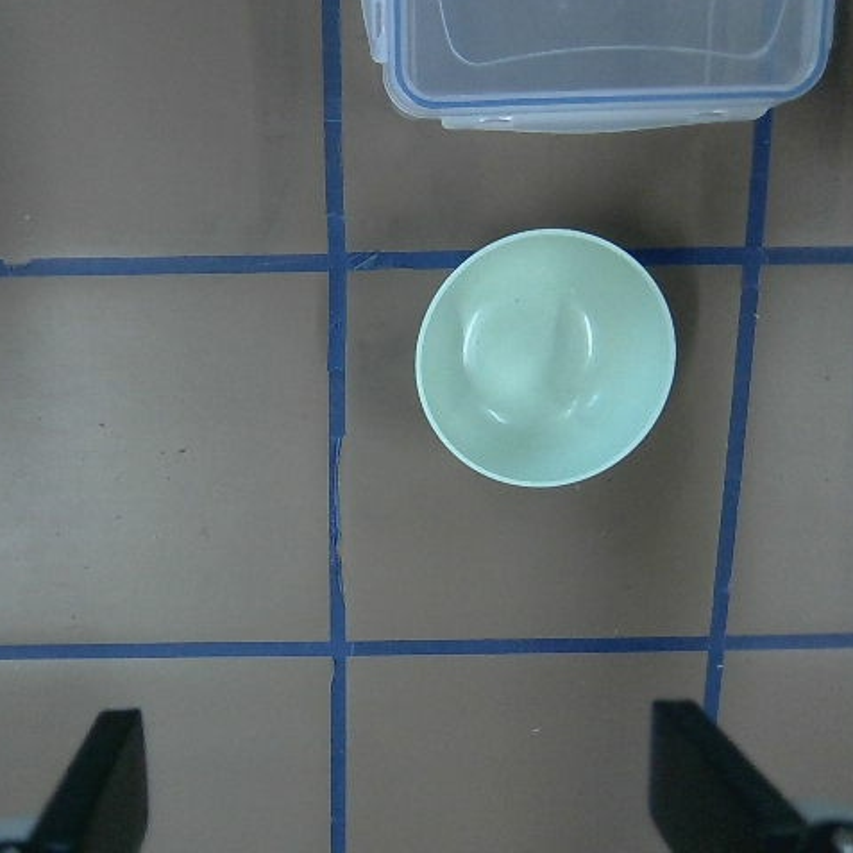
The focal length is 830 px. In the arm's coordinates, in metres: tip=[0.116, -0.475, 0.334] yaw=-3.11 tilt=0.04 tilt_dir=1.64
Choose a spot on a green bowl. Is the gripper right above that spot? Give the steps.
Green bowl: at (548, 347)
Spot straight below the gripper: (355, 444)
Offset right in the picture ≈ 0.112 m
Offset up in the picture ≈ 0.055 m
Picture right, in the arm's axes = (cos(yaw), sin(yaw)) = (cos(-3.11), sin(-3.11)) = (-1.000, -0.032)
Picture up, in the arm's axes = (-sin(yaw), cos(yaw)) = (0.032, -1.000)
Move = offset right × picture right + offset up × picture up = 0.112 × (-1.000, -0.032) + 0.055 × (0.032, -1.000) = (-0.110, -0.059) m
Goal = tip + move = (0.116, -0.475) + (-0.110, -0.059) = (0.006, -0.534) m
Length of the move = √((-0.110)² + (-0.059)²) = 0.125 m
Lined up (within 0.02 m)? 0.125 ≥ 0.02, so no
